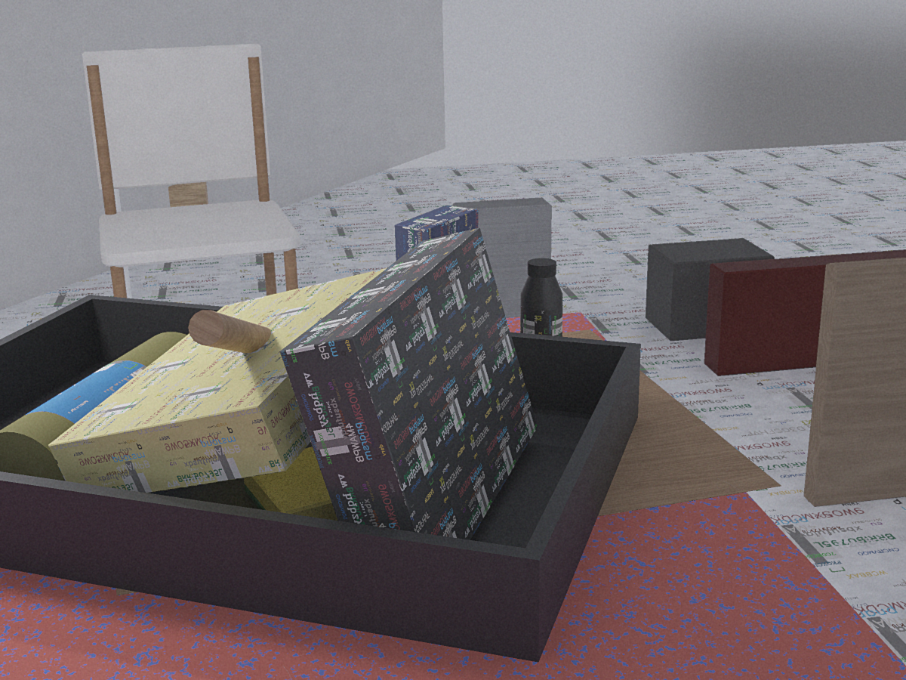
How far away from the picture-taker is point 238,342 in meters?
0.84

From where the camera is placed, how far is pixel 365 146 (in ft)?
17.54

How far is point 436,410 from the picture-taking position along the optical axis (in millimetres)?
824

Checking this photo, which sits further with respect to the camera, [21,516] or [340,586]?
[21,516]

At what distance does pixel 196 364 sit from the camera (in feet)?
3.03

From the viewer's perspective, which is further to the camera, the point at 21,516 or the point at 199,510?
the point at 21,516

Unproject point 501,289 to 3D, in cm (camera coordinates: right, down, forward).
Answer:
(12.9, -13.3, 300.4)

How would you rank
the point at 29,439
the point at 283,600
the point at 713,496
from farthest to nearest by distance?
the point at 713,496
the point at 29,439
the point at 283,600

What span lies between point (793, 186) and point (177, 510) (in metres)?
4.65

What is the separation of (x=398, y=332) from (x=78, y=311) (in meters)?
0.55

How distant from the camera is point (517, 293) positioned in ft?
9.89

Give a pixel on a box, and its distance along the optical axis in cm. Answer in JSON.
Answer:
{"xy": [204, 406], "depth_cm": 80.9}

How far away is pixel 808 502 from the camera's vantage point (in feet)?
7.57

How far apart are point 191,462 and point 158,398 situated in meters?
0.08

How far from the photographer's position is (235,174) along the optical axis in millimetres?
2873

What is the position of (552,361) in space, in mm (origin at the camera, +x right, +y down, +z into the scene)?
(94, 20, 1081)

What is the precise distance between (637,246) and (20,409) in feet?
10.64

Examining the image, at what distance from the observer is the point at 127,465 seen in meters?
0.83
